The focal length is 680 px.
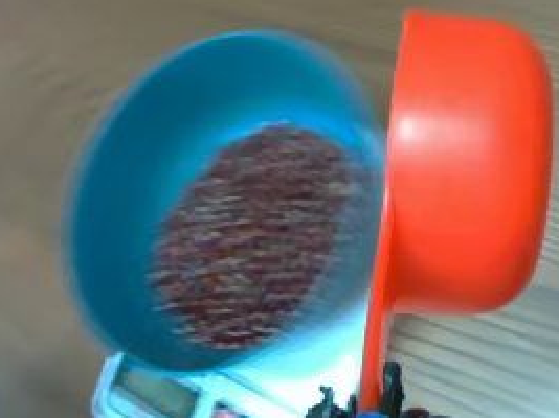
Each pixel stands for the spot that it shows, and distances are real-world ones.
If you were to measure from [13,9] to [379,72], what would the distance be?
0.367 meters

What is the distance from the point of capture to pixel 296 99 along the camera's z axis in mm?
373

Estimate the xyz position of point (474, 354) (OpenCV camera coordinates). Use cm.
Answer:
(10.1, 7.5, 34.2)

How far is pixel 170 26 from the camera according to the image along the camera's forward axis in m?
0.527

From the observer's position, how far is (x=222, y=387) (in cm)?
38.6

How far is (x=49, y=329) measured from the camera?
49.2 centimetres

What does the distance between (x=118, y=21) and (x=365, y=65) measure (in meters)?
0.226

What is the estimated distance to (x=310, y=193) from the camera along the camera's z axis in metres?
0.361

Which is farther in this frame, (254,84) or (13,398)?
(13,398)

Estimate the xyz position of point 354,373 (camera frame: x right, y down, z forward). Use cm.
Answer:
(4.0, 8.4, 34.8)

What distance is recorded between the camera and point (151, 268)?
39.0 centimetres

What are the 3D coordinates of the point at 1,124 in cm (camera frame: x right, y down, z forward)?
(-21.9, -6.9, 58.6)

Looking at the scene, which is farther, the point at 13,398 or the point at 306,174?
the point at 13,398

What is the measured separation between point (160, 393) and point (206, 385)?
1.29 inches

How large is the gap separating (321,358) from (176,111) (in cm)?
15.6

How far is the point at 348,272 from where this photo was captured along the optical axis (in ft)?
1.068

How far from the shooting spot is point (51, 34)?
1.940 ft

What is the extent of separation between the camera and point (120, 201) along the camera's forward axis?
385 mm

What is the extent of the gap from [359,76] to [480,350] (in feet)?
0.617

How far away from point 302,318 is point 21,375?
9.58 inches
